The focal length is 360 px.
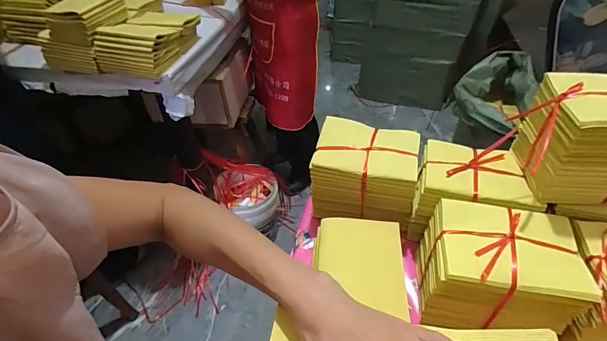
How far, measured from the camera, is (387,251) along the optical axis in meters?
0.545

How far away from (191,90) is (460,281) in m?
1.058

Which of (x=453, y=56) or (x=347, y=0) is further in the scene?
(x=347, y=0)

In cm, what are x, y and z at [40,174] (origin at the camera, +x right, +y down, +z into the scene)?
(-20.9, 0.3, 28.3)

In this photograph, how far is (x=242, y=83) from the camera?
1.399 meters

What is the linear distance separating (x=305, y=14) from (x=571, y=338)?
1151 mm

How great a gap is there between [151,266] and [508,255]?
4.468 ft

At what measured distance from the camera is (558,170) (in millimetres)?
433

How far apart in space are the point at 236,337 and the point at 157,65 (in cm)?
88.9

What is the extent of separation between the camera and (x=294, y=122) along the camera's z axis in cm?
142.6

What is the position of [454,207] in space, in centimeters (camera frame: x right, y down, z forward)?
(19.9, 4.9, 47.2)

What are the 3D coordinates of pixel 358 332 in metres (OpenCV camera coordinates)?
(0.043, 0.127, 0.280)

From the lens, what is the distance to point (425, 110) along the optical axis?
210.1 cm

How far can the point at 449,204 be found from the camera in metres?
0.475

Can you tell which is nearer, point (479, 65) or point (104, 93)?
point (104, 93)

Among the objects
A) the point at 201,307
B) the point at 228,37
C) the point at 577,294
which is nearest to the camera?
the point at 577,294

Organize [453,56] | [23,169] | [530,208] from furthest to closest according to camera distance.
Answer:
[453,56], [530,208], [23,169]

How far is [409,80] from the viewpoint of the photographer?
6.723 ft

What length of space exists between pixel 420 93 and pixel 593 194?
1.711 m

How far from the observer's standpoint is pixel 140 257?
1.467 m

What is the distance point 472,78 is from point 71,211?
156.8cm

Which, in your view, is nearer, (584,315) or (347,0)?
(584,315)

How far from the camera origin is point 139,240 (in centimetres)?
38.6
